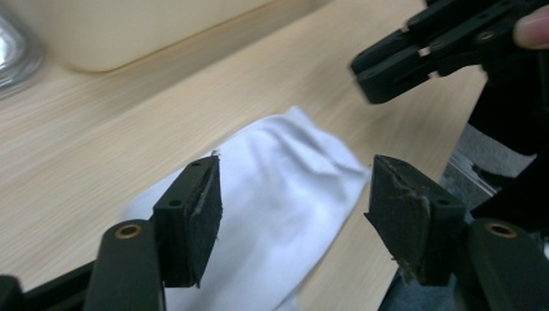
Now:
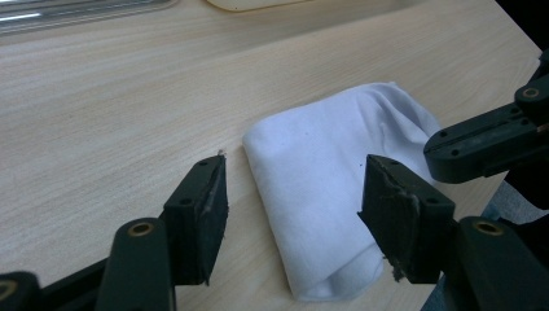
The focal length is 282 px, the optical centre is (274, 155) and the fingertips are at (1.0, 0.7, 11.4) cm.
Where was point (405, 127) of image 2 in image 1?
[307, 159]
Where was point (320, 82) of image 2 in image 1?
[221, 122]
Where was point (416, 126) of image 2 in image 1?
[318, 154]
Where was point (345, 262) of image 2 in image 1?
out of view
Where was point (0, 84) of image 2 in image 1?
out of view
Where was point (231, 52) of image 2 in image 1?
[110, 118]
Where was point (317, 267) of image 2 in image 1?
out of view
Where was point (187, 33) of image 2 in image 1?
[53, 110]
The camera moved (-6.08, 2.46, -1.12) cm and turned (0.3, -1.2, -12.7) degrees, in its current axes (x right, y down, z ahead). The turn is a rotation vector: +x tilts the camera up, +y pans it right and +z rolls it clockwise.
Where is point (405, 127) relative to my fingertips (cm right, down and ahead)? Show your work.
Same point in image 1: (307, 159)
Lens distortion: small
Corrected for the turn = (307, 159) rotated by (-0.3, 1.2, 12.7) degrees = (311, 168)
Shift in x = 311 - 405 = -94 px
Pixels from centre = 311 - 274 = 37 px
Depth = (focal length * move right - pixels from centre * move ahead) / shift = (282 * (-6.08) - 37 * (-1.12)) / (-94) = (-1714.56 - (-41.44)) / (-94) = -1673.12 / (-94) = 17.8 cm
Right of the camera = (x - centre x) * depth / focal length = (405 - 274) * 17.8 / 282 = 8.3 cm
Down from the camera = (y - centre y) * depth / focal length = (127 - 155) * 17.8 / 282 = -1.8 cm
From the fingertips = (right, down, depth) - fingertips = (8.3, -1.8, 17.8) - (1.0, 0.7, 11.4) = (7.3, -2.5, 6.4) cm
Would the fingertips close on that exact spot? no
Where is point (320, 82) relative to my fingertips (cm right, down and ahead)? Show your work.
Same point in image 1: (221, 122)
Lens distortion: small
Corrected for the turn = (221, 122) rotated by (-0.3, 1.2, 12.7) degrees = (235, 113)
Shift in x = 235 - 320 = -85 px
Pixels from centre = 235 - 274 = -39 px
Depth = (focal length * move right - pixels from centre * move ahead) / shift = (282 * (-6.08) - (-39) * (-1.12)) / (-85) = (-1714.56 - 43.68) / (-85) = -1758.24 / (-85) = 20.7 cm
Right of the camera = (x - centre x) * depth / focal length = (320 - 274) * 20.7 / 282 = 3.4 cm
Down from the camera = (y - centre y) * depth / focal length = (82 - 155) * 20.7 / 282 = -5.4 cm
From the fingertips = (right, down, depth) - fingertips = (3.4, -5.4, 20.7) - (1.0, 0.7, 11.4) = (2.4, -6.1, 9.3) cm
Would the fingertips close on that exact spot? no
